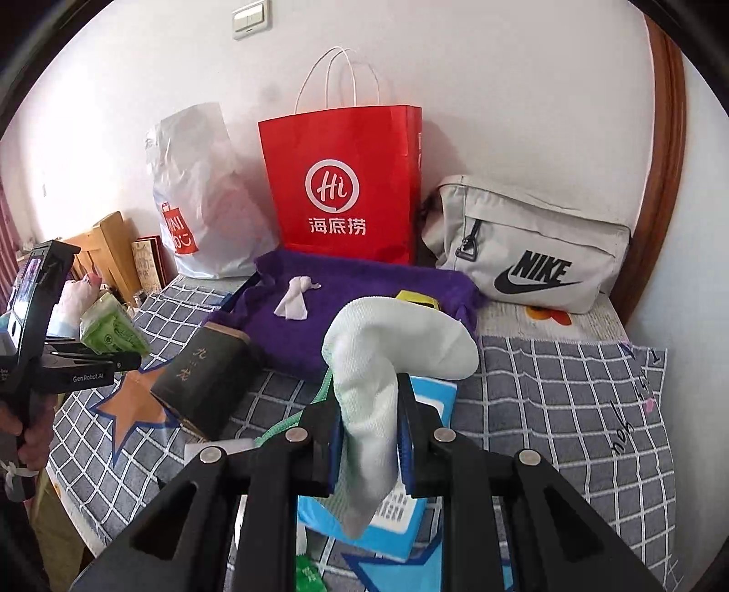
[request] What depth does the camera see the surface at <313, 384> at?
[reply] 0.314m
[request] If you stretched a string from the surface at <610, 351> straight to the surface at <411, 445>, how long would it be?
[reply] 0.428m
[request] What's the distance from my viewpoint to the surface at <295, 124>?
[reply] 0.331m
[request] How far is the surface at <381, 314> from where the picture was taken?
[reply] 0.105m
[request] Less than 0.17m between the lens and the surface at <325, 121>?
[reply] nope
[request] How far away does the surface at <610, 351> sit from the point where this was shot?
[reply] 0.309m
